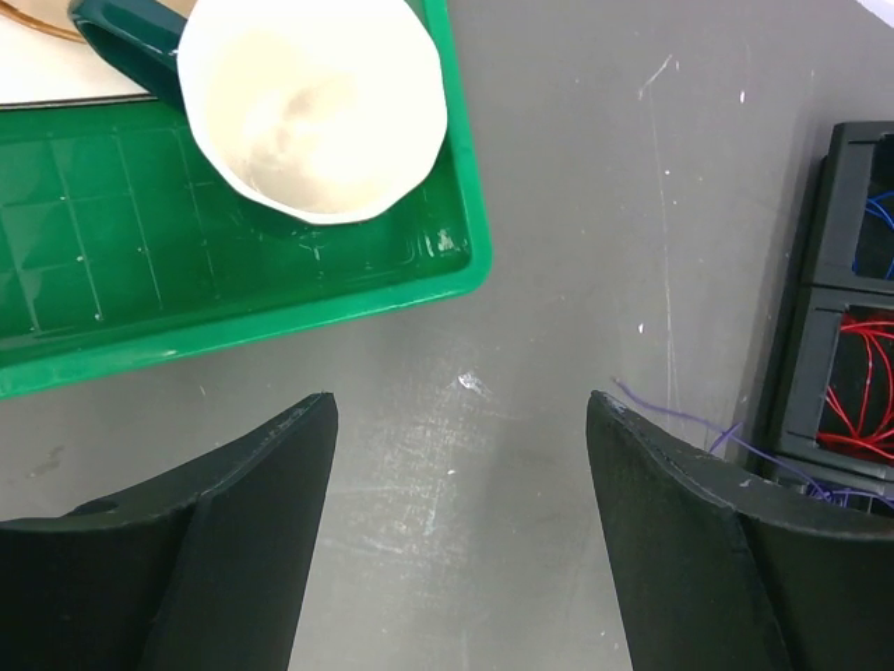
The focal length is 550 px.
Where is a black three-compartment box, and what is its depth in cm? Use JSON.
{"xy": [802, 432], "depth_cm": 37.5}
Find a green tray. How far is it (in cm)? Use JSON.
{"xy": [137, 264], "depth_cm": 25.1}
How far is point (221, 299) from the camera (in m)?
0.264
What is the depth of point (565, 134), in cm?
33.5
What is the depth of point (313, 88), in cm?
16.9
